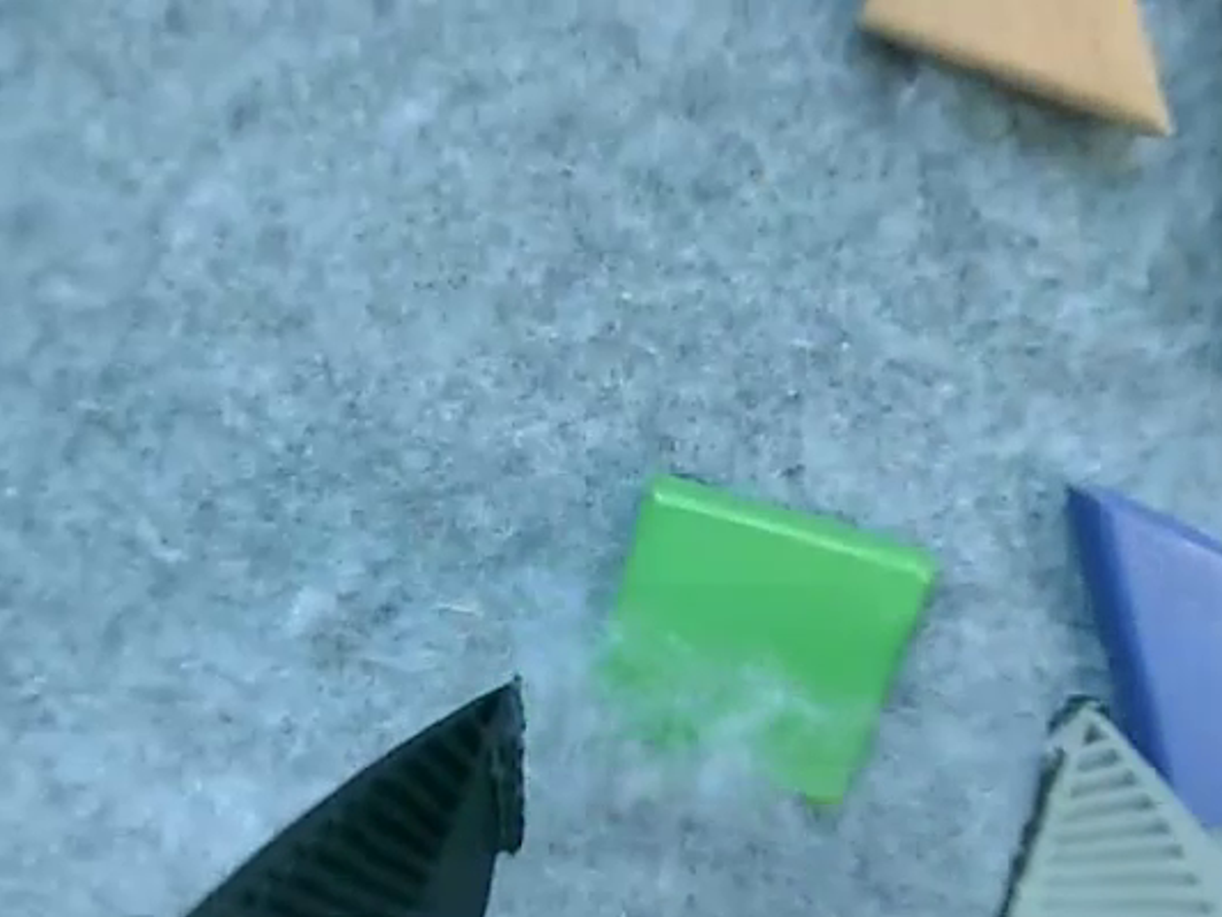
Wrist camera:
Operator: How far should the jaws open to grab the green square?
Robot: roughly 0.034 m
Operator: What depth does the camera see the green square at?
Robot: 0.124 m or so.
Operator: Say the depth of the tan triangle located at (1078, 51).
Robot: The tan triangle located at (1078, 51) sits about 0.102 m away.
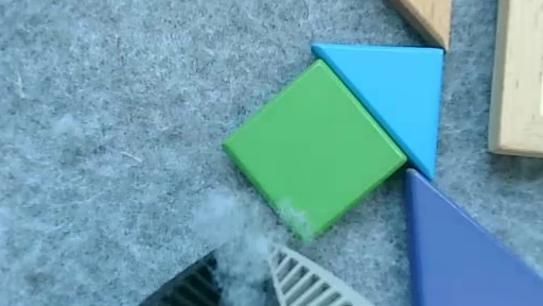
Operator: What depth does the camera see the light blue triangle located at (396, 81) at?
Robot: 0.121 m or so.
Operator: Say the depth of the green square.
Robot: The green square sits about 0.121 m away.
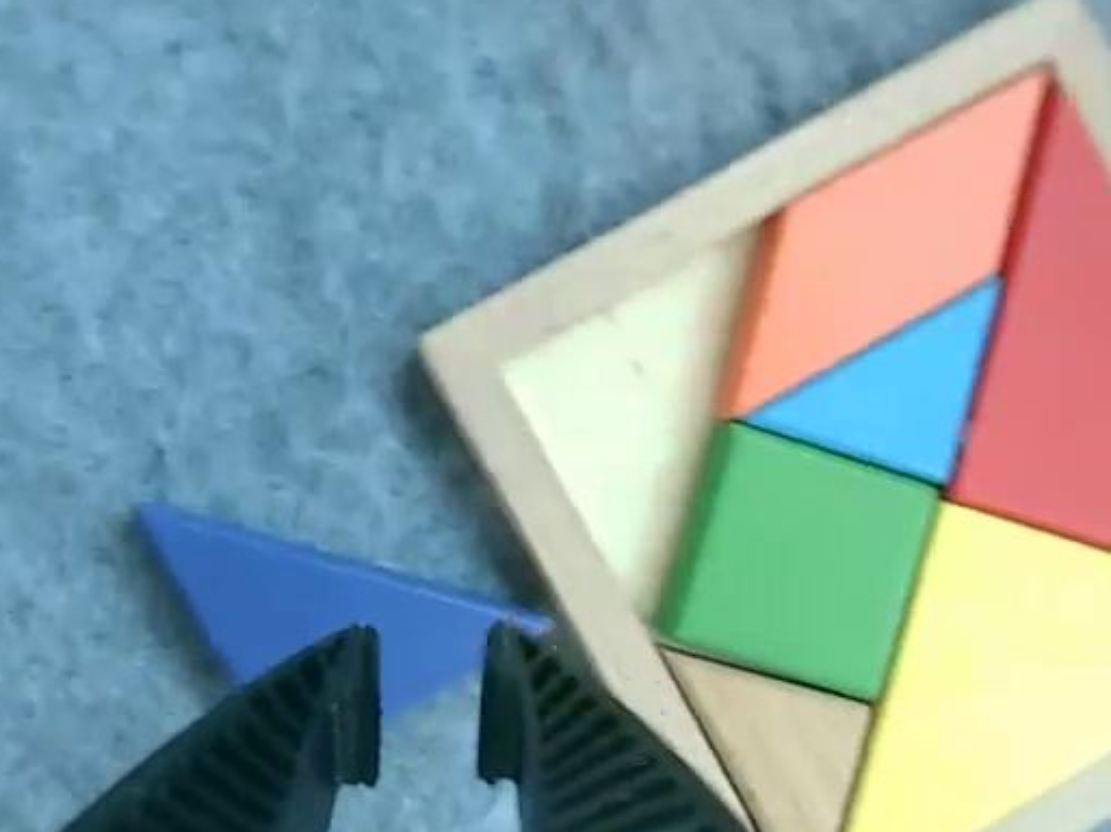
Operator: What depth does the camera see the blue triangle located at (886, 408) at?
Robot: 0.152 m or so.
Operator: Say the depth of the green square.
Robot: The green square sits about 0.151 m away.
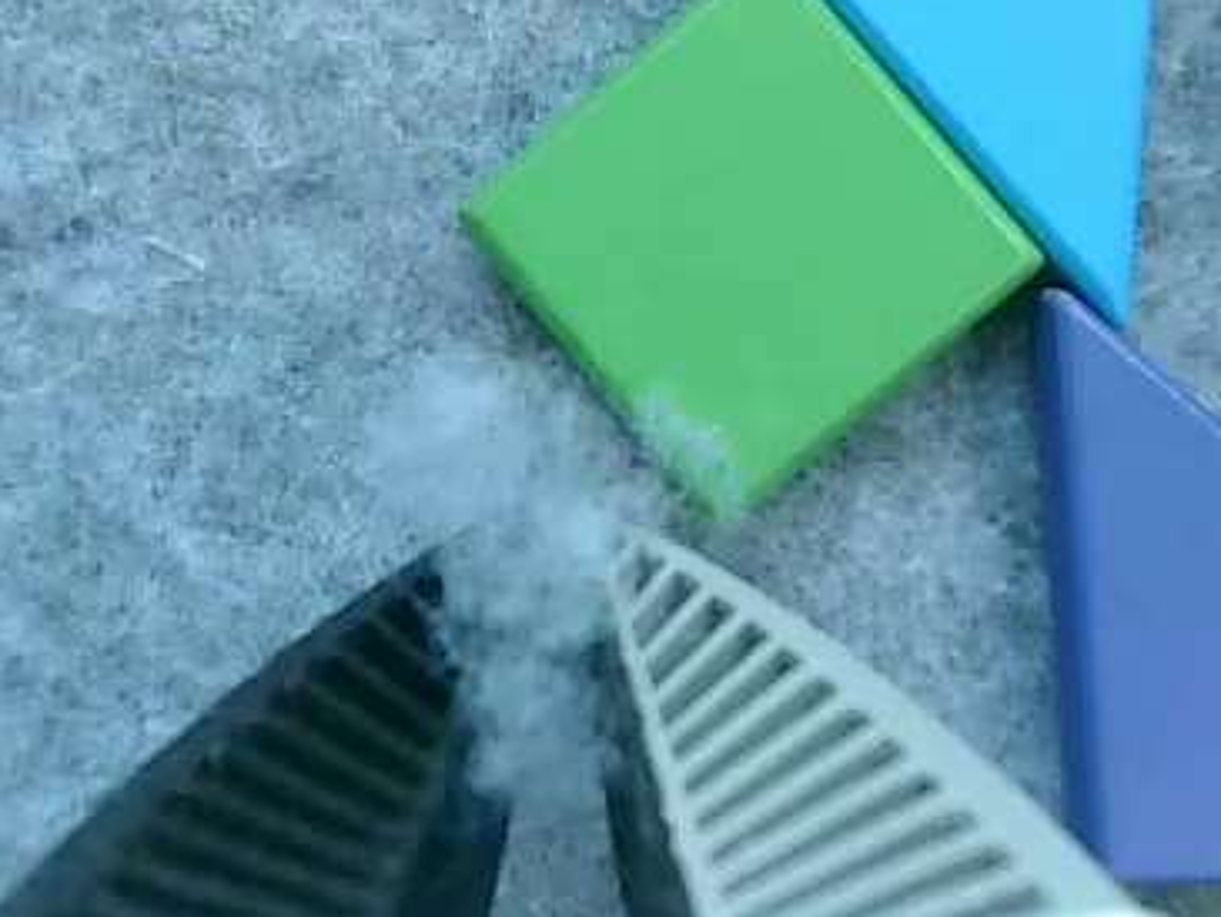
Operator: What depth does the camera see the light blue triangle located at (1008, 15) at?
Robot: 0.121 m or so.
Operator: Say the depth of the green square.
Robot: The green square sits about 0.121 m away.
